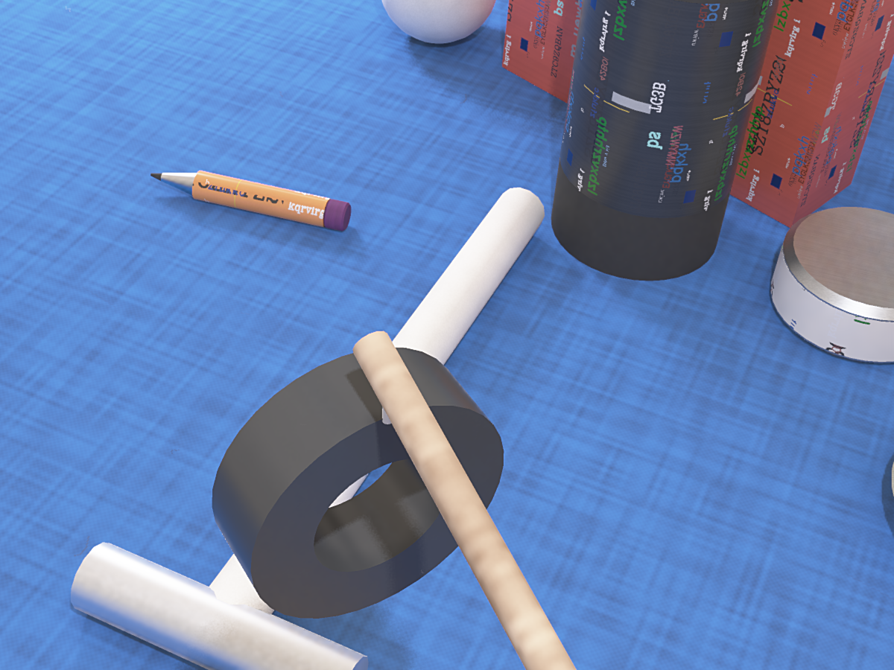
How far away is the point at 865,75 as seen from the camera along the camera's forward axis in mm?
681

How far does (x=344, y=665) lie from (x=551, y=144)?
37.9 cm

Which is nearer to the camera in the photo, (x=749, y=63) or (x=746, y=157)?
(x=749, y=63)

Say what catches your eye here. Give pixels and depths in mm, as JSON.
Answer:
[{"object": "marker", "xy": [261, 198], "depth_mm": 688}]

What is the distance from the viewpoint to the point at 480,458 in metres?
0.29

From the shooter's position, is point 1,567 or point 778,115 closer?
point 1,567

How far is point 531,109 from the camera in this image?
2.582 feet

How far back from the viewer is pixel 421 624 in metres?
0.52

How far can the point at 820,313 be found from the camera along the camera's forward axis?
0.63 m

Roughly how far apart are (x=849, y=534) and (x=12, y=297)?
395 millimetres

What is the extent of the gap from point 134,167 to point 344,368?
1.588 ft

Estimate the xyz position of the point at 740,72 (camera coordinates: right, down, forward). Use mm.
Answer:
(132, -118, 606)

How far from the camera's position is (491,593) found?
232 millimetres

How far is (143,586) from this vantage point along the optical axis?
1.611 ft

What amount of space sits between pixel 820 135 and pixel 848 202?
0.07 metres

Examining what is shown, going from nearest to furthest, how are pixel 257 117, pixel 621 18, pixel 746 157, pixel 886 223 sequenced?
pixel 621 18, pixel 886 223, pixel 746 157, pixel 257 117

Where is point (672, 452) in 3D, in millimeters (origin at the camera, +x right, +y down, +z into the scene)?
(99, 52, 593)

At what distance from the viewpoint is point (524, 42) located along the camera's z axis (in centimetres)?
79.5
